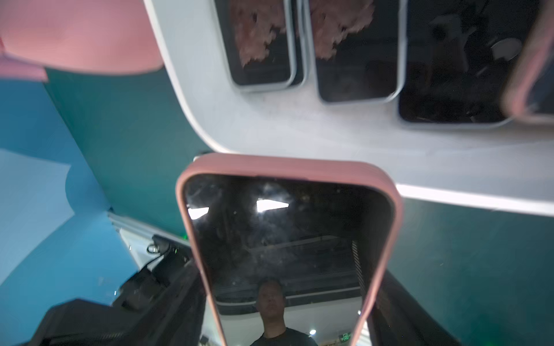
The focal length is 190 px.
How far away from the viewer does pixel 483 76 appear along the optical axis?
0.424ft

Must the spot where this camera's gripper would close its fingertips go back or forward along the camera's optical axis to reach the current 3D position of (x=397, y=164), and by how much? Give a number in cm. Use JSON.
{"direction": "forward", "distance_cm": 4.3}

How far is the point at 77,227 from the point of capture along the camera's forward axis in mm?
540

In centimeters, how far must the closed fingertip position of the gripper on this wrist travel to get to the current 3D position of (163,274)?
48.3

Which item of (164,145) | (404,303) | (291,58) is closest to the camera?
(404,303)

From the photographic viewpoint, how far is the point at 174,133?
31.4cm

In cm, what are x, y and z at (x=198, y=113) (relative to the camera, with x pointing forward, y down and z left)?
(17.2, -4.3, 6.9)

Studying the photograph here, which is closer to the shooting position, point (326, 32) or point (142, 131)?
point (326, 32)

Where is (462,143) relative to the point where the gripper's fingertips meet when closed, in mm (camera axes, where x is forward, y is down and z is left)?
(48, -66, -131)

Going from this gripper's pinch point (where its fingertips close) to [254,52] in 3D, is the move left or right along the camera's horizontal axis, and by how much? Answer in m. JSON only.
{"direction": "left", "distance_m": 0.026}

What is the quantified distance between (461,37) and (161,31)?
0.690ft

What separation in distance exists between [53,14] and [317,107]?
23.1cm

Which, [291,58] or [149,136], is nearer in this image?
[291,58]

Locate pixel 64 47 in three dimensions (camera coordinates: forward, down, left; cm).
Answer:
(16.6, -9.4, 18.2)

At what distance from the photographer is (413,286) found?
259mm

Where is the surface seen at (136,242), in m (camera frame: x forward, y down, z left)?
(0.591, 0.217, 0.429)

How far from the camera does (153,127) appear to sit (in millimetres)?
329

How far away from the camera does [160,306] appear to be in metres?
0.065

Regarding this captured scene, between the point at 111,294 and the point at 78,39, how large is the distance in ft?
2.570

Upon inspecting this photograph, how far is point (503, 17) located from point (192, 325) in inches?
8.80

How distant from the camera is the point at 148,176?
406 millimetres

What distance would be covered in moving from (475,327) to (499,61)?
0.307 metres

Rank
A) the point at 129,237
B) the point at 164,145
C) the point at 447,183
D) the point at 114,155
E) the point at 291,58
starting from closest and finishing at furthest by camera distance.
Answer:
the point at 447,183, the point at 291,58, the point at 164,145, the point at 114,155, the point at 129,237

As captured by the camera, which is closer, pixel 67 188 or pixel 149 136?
pixel 149 136

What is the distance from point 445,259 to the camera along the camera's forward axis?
0.225m

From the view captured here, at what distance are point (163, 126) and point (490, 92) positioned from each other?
379 millimetres

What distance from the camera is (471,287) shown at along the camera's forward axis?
0.227m
